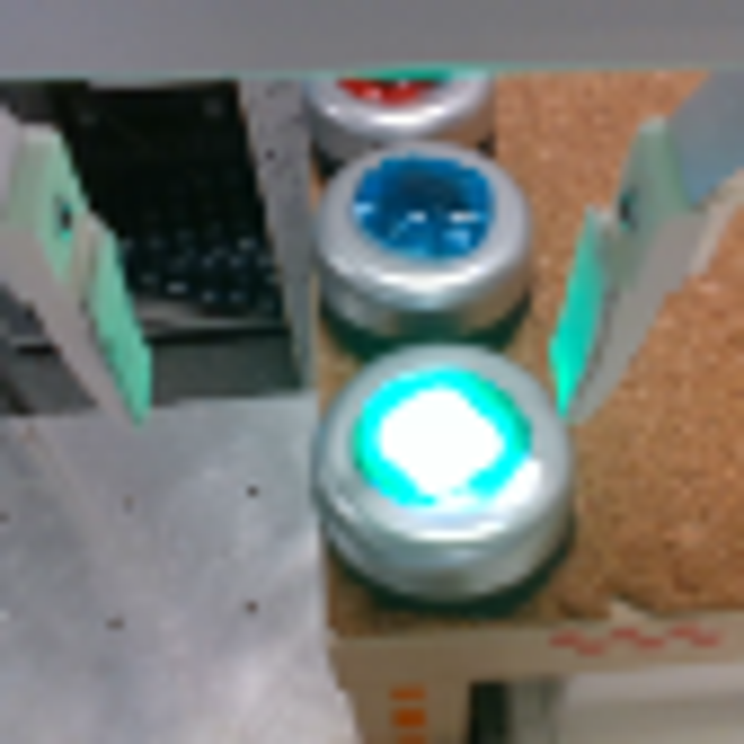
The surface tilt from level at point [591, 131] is 0°.
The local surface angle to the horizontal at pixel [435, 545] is 36°.
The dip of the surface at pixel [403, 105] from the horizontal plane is 3°.
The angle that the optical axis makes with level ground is 53°.
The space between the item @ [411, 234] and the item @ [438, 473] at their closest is 1.7 centimetres.
